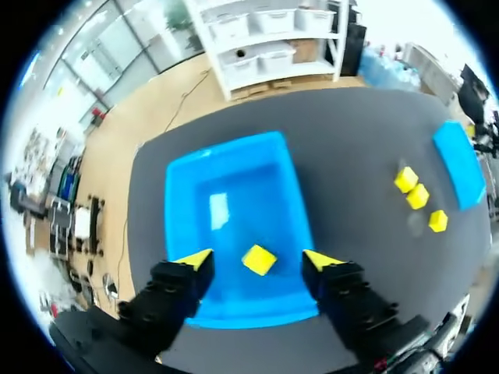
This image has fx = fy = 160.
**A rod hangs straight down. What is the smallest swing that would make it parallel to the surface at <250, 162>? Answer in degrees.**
4

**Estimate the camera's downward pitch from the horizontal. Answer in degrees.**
67

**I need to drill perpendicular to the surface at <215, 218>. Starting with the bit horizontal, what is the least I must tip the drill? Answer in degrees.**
90

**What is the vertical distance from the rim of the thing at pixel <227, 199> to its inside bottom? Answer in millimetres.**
69

